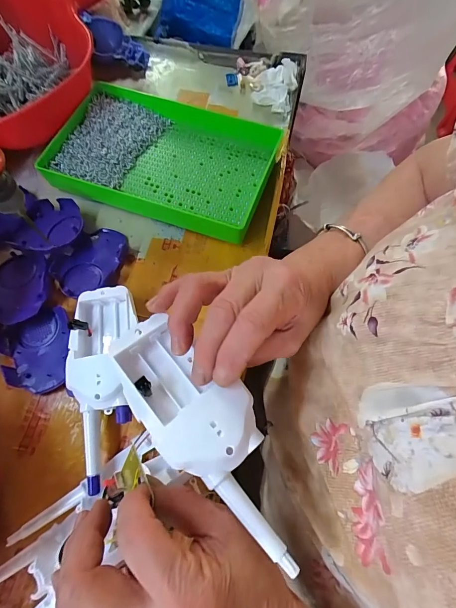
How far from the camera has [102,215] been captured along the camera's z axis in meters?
0.371

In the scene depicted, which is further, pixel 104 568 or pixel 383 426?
pixel 383 426

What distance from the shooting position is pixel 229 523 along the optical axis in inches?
7.39

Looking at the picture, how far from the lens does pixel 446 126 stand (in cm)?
132.8

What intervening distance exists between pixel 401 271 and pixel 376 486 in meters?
0.127

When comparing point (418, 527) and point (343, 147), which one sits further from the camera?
point (343, 147)

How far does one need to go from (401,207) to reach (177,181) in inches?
9.38

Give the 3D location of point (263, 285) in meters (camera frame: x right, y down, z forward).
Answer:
(0.023, -0.012, 0.204)

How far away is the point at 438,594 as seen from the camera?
14.2cm

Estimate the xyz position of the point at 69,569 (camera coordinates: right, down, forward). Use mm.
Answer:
(-77, 129, 155)

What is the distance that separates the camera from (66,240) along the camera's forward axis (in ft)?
1.093

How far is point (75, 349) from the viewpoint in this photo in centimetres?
28.1

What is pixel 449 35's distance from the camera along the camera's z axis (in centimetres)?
53.6

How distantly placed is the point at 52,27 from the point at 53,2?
2.5 centimetres

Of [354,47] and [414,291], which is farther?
[354,47]

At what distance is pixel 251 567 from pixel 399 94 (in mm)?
796

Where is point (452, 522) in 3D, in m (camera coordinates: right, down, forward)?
(0.098, 0.095, 0.140)

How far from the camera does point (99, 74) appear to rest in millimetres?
441

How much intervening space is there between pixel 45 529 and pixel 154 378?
151 millimetres

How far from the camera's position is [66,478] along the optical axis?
26.8 centimetres

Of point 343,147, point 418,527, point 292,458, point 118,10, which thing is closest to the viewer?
point 418,527

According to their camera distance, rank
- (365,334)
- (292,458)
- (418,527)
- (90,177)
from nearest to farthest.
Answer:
(418,527)
(365,334)
(292,458)
(90,177)

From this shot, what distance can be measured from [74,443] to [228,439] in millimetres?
170
